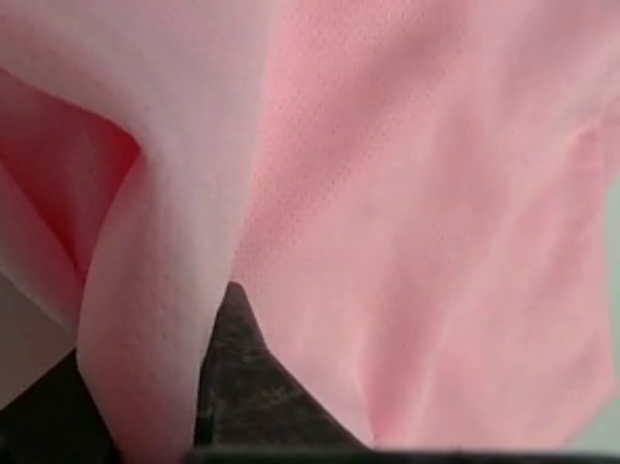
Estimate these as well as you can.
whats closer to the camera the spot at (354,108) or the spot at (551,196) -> spot at (354,108)
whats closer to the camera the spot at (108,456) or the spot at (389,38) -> spot at (108,456)
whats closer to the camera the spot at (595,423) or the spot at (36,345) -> spot at (36,345)
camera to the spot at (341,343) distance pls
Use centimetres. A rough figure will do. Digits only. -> 20
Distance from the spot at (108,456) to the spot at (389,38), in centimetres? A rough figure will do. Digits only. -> 13
